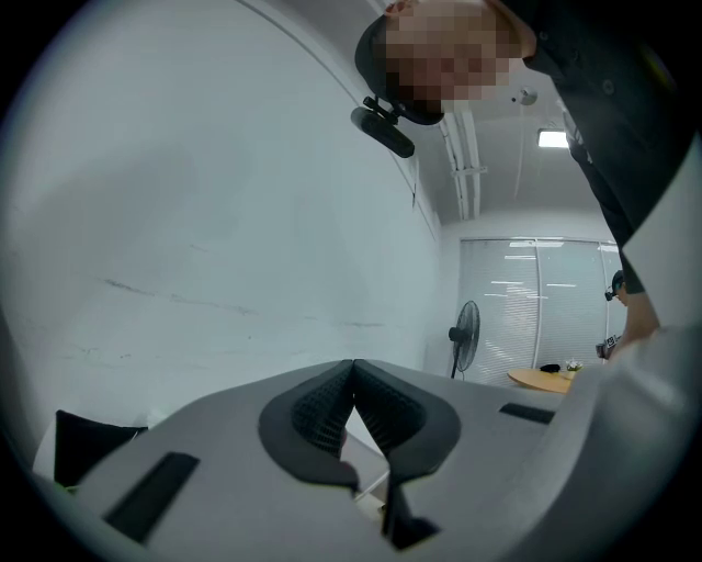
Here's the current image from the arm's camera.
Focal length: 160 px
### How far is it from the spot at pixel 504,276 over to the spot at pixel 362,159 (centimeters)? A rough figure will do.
217 centimeters

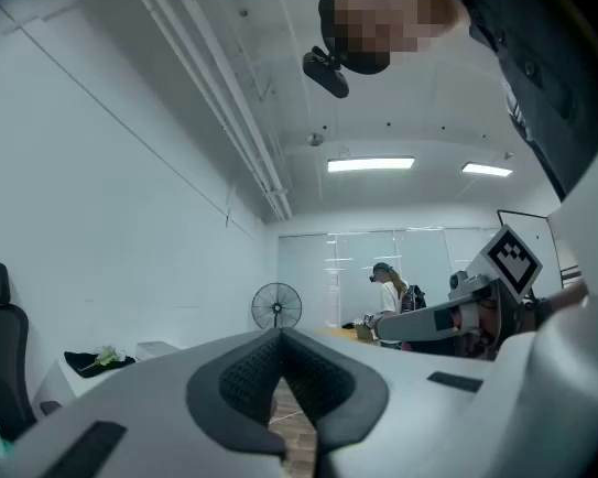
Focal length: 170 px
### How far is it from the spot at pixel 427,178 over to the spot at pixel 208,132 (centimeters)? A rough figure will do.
396 centimeters

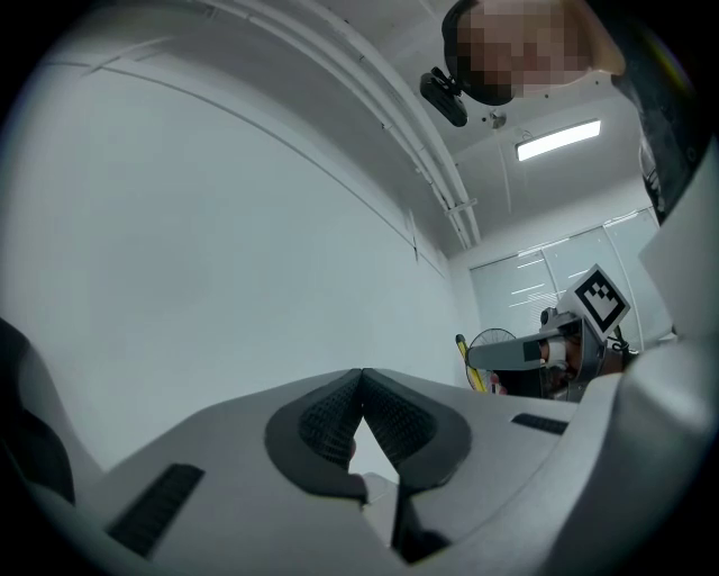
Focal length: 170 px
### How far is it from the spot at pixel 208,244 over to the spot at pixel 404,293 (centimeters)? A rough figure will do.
101 centimeters

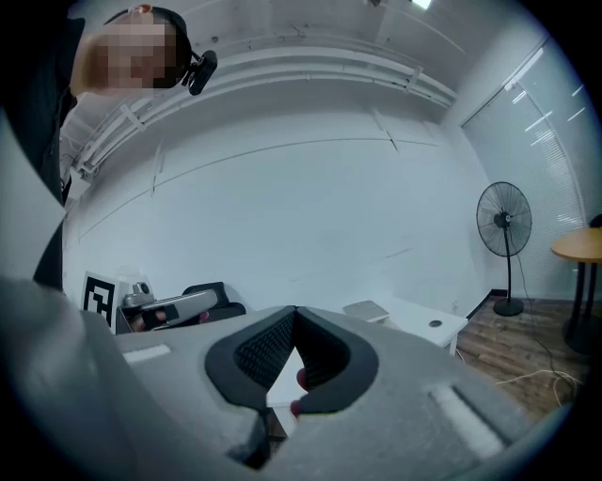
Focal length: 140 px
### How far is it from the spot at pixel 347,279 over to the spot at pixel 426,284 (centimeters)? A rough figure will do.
72 centimeters

